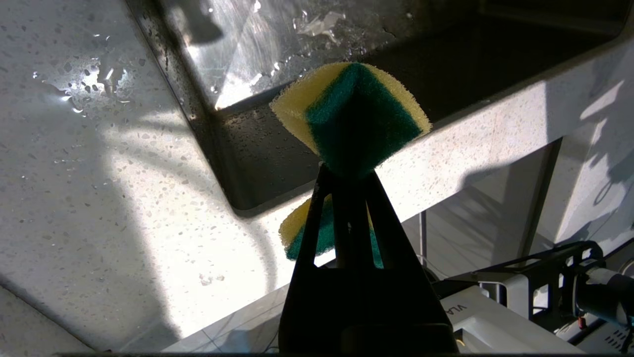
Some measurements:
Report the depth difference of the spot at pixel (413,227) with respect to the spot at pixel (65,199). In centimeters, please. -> 97.7 cm.
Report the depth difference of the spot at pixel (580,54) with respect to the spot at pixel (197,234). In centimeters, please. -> 11.6 cm.
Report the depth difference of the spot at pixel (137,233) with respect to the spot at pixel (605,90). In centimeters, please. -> -18.1 cm.
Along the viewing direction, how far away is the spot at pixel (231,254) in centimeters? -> 28.0 cm.
